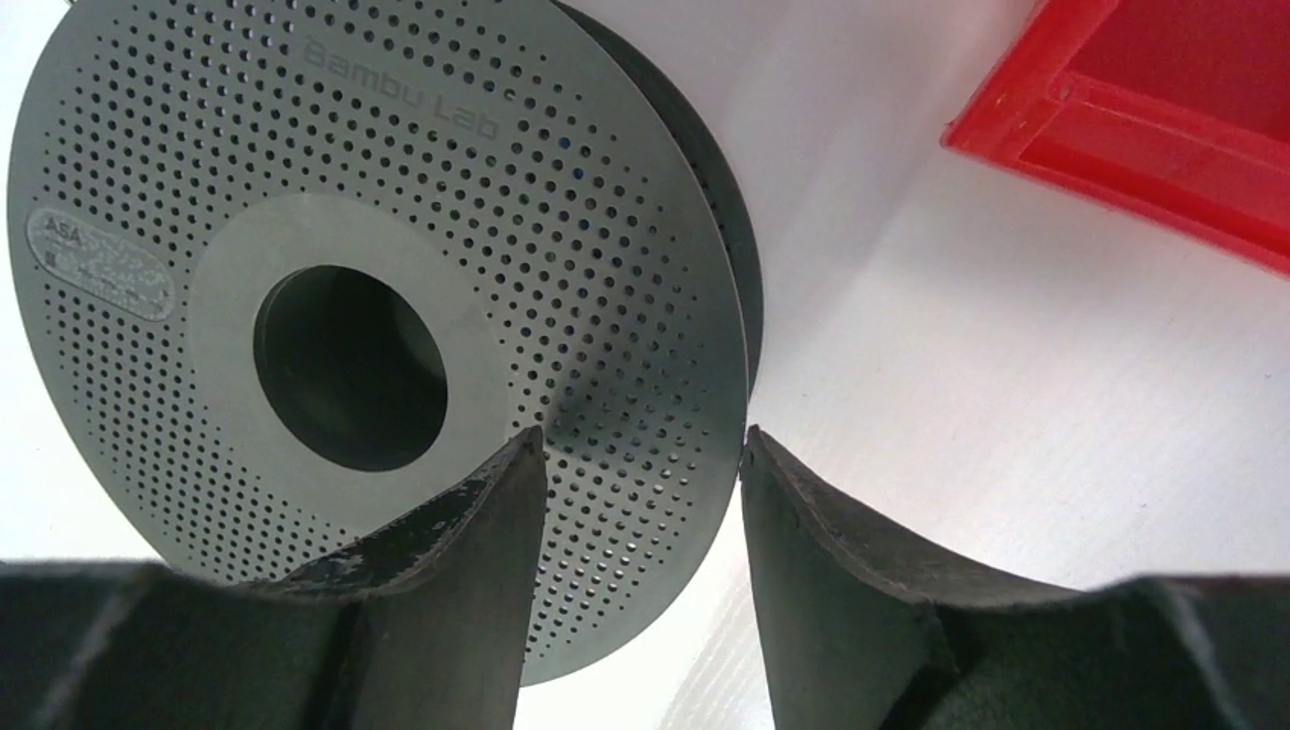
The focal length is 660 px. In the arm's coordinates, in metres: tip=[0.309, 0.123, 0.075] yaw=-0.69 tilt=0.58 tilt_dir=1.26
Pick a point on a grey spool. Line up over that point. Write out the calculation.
Grey spool: at (387, 174)
Spot straight below the gripper: (647, 431)
Offset right in the image ≈ -0.061 m
Offset up in the image ≈ 0.058 m
Image right, in the arm's axes = (cos(yaw), sin(yaw)) = (cos(-0.69), sin(-0.69)) = (0.771, -0.637)
Image up, in the arm's axes = (-sin(yaw), cos(yaw)) = (0.637, 0.771)
Move = offset right × image right + offset up × image up = -0.061 × (0.771, -0.637) + 0.058 × (0.637, 0.771) = (-0.010, 0.084) m
Target = tip + move = (0.309, 0.123) + (-0.010, 0.084) = (0.299, 0.207) m
Distance to move = √((-0.010)² + 0.084²) = 0.085 m
Lined up to begin with (within 0.02 m)? 0.085 ≥ 0.02, so no
